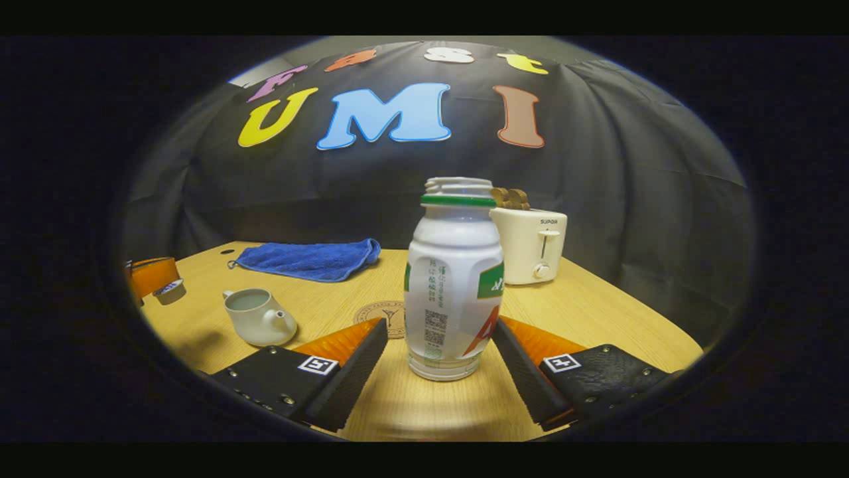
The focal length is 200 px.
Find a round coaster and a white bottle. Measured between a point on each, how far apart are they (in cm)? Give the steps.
Round coaster: pixel (387, 309), depth ~ 27.1 cm
White bottle: pixel (455, 259), depth ~ 10.2 cm
Difference in the image plane ~ 10.8 cm
Depth difference = 27.1 - 10.2 = 16.9 cm
Straight-line distance = sqrt(difference in the image plane**2 + depth difference**2) = sqrt(10.8**2 + 16.9**2) = 20.1 cm
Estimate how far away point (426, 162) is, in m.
0.46
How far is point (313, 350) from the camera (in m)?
0.09
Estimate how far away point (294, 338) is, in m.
0.19
